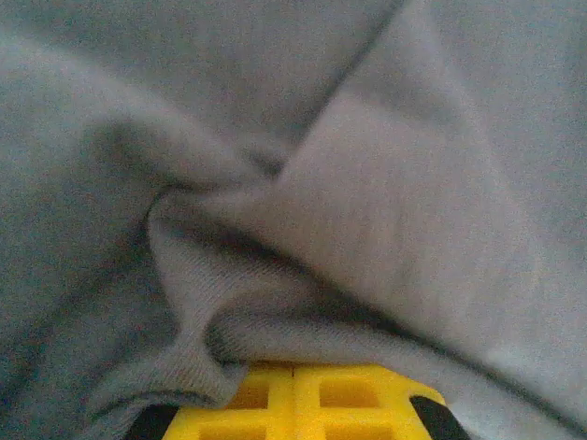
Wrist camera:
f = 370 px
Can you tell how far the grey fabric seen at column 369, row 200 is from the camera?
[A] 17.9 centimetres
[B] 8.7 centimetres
B
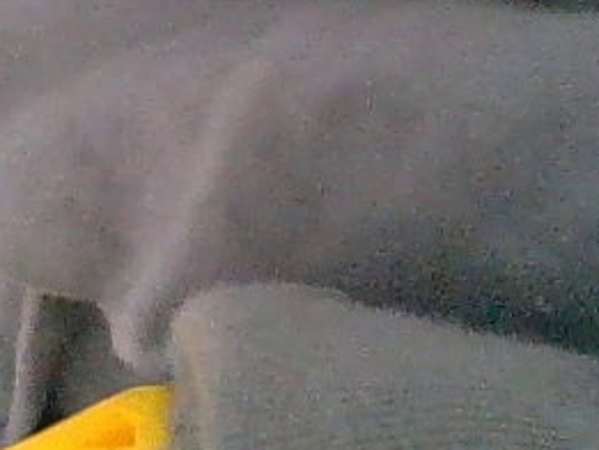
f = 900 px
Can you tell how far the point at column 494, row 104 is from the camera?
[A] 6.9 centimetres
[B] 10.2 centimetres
B
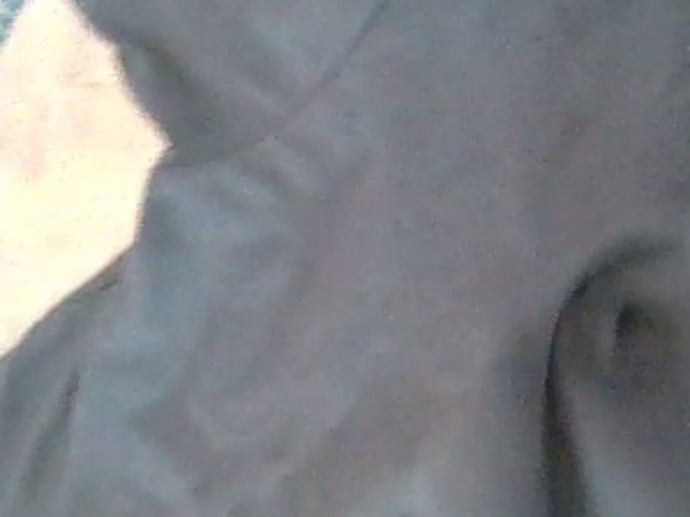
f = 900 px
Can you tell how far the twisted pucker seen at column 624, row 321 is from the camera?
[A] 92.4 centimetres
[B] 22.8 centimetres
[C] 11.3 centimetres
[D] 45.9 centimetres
B
